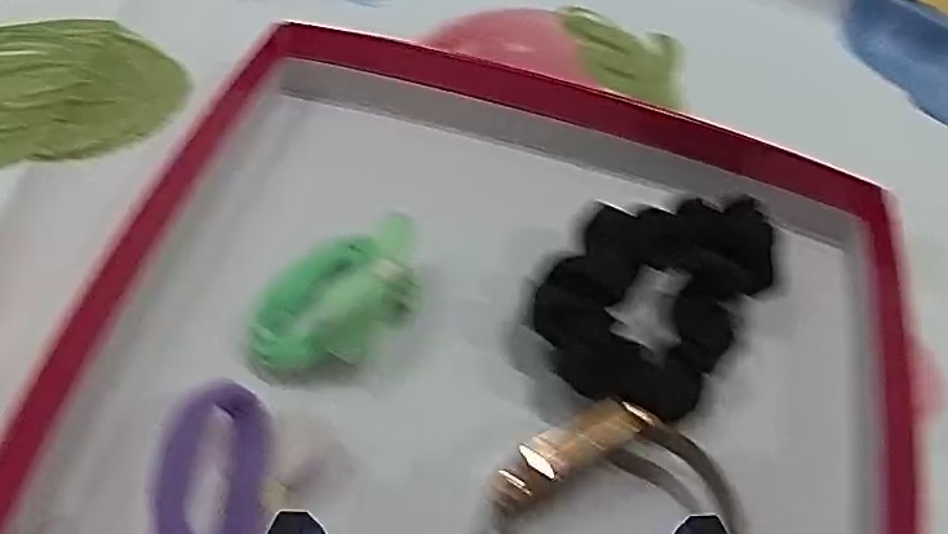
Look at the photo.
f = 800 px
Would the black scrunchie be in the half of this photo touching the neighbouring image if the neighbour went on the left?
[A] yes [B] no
[B]

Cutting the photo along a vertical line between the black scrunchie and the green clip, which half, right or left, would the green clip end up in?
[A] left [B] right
[A]

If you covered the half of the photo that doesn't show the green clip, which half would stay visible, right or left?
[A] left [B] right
[A]

